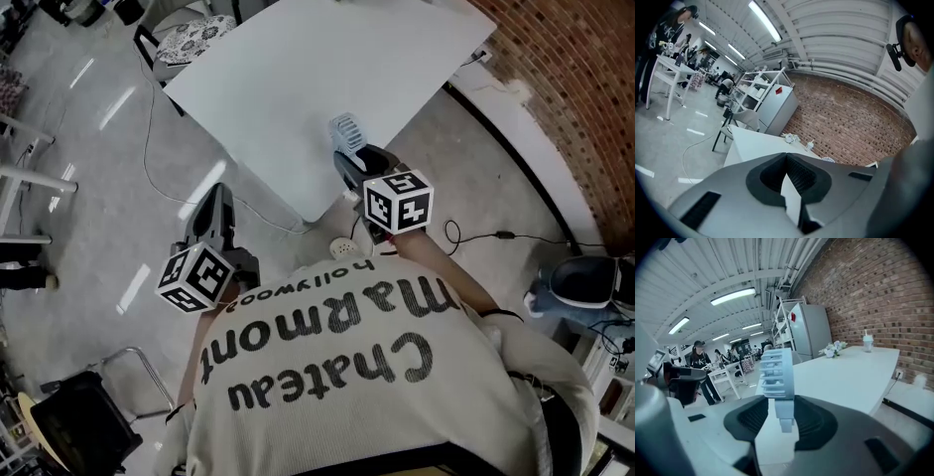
**Question:** Checking: how far is the point at [788, 312] from my camera right now in cm?
**Answer:** Around 157 centimeters.

**Question:** Is distance camera to the point at [740, 330] smaller than 690 centimeters? (yes/no)
**Answer:** Yes.

**Question:** Who is nearer to the camera, the point at [717, 318] or the point at [831, 349]?
**Answer:** The point at [831, 349].

**Question:** Which is the closer of the two, the point at [810, 294] or the point at [724, 302]?
**Answer:** The point at [810, 294].

**Question:** I'd like the distance from the camera to the point at [783, 301]. [cm]
**Answer:** Around 172 centimeters.

**Question:** Work out how far the point at [724, 302] is from the point at [740, 330]. [cm]
**Answer:** Around 250 centimeters.

**Question:** Let me check the distance from the point at [717, 318] to the point at [783, 301]. [cm]
**Answer:** Around 324 centimeters.

